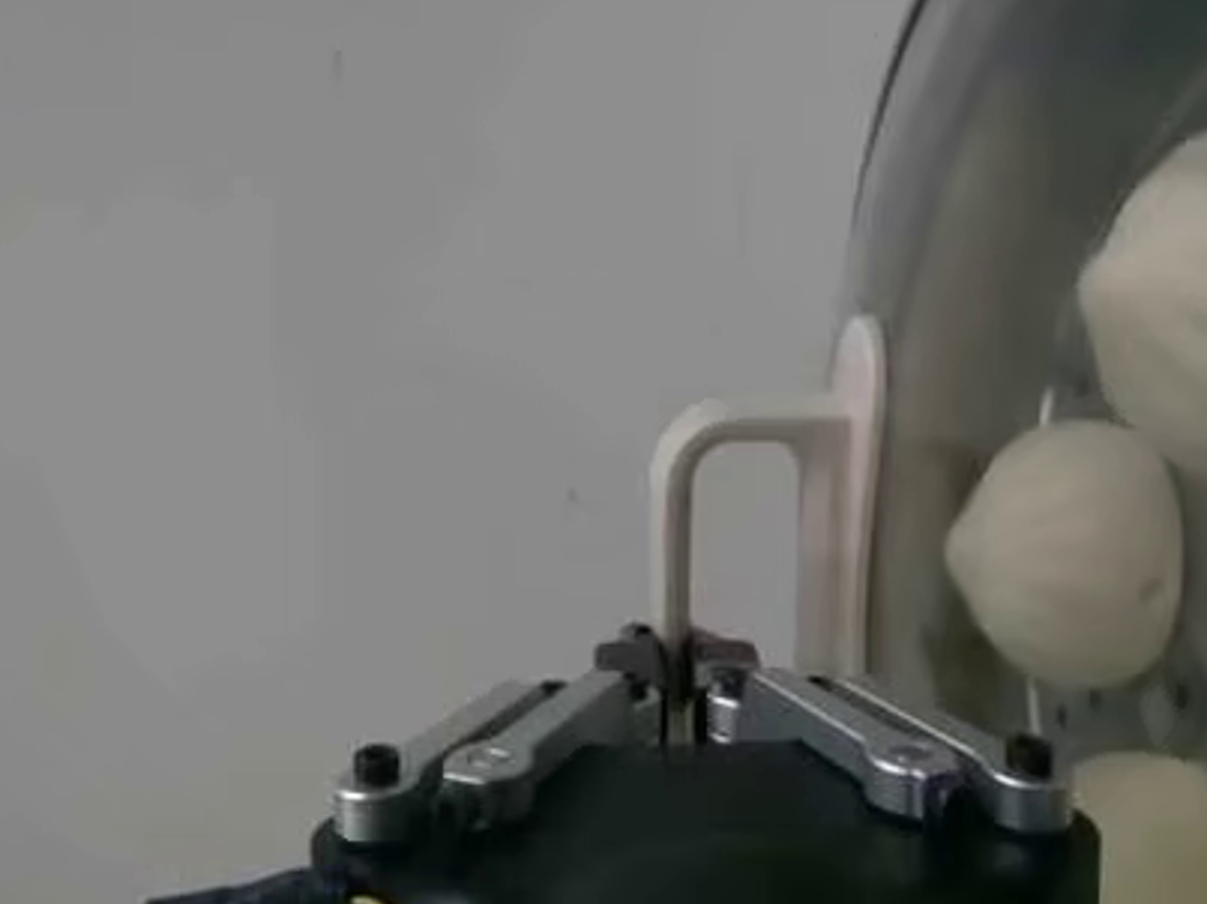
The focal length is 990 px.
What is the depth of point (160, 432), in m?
0.558
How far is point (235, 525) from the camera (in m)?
0.568
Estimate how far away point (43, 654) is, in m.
0.586
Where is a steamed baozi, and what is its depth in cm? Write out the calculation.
Location: (1067, 534)
Edges: (1064, 423), (1064, 683)
Apparent size = 683 - 423 = 260 px
Actual size: about 7.3 cm
Depth = focal length * actual size / apparent size = 990 * 7.3 / 260 = 27.8 cm
